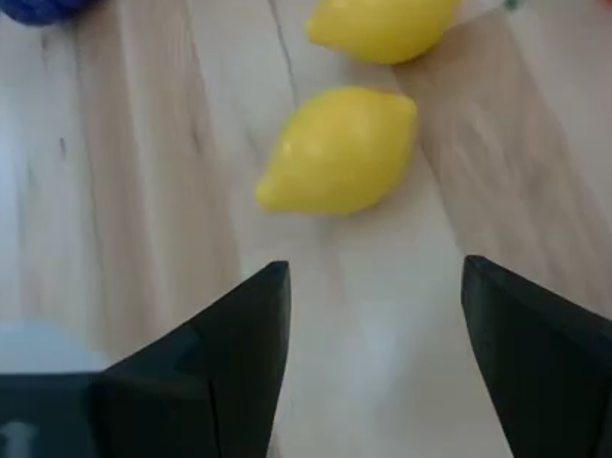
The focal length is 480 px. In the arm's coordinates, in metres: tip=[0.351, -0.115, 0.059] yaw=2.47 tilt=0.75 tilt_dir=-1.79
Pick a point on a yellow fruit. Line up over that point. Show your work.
Yellow fruit: pixel (335, 169)
Where the gripper would land: (432, 304)
Gap right in the image ≈ -0.020 m
Gap up in the image ≈ 0.040 m
Image right, in the arm's axes = (cos(yaw), sin(yaw)) = (cos(2.47), sin(2.47)) = (-0.783, 0.622)
Image up, in the arm's axes = (-sin(yaw), cos(yaw)) = (-0.622, -0.783)
Move = gap right · image right + gap up · image up = -0.020 · (-0.783, 0.622) + 0.040 · (-0.622, -0.783) = (-0.009, -0.044) m
Target = tip + move = (0.351, -0.115) + (-0.009, -0.044) = (0.342, -0.159) m
Distance to move = √((-0.009)² + (-0.044)²) = 0.045 m
Lined up to begin with (within 0.02 m)? 0.045 ≥ 0.02, so no
